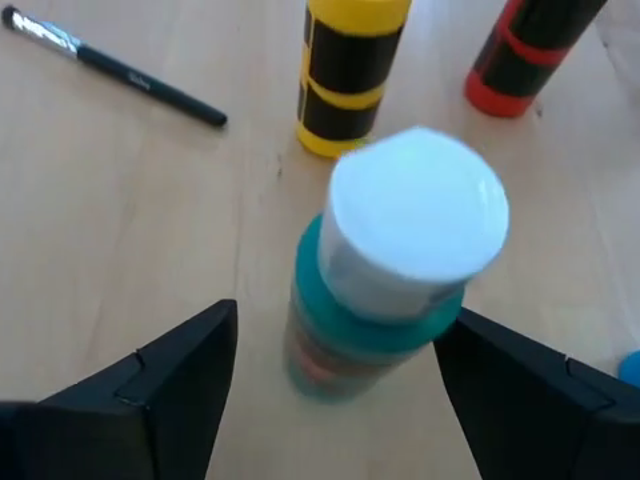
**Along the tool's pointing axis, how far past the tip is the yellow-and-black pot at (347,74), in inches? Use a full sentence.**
In the gripper's forward direction, the gap from the tips to the yellow-and-black pot at (347,74) measures 2.5 in.

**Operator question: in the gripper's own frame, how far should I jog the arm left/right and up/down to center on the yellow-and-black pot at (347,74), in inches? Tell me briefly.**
Shift 0.3 in to the right and 2.4 in up.

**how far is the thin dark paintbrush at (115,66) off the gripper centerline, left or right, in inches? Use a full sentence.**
The left/right displacement of the thin dark paintbrush at (115,66) relative to the tool tip is 3.7 in to the left.

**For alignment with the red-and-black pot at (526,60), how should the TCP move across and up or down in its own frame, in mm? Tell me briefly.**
Go 87 mm to the right and 67 mm up.

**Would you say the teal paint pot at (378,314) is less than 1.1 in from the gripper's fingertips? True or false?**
false

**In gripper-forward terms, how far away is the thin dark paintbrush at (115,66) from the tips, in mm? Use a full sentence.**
Moving straight along its axis, the tool tip reaches the level of the thin dark paintbrush at (115,66) after 119 mm.

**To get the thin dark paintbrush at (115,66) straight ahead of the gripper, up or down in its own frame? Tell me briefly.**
Move up.

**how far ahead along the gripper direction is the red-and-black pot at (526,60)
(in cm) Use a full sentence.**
Counting only the direction the gripper points, the red-and-black pot at (526,60) is ahead of the jaw tips by 10.0 cm.

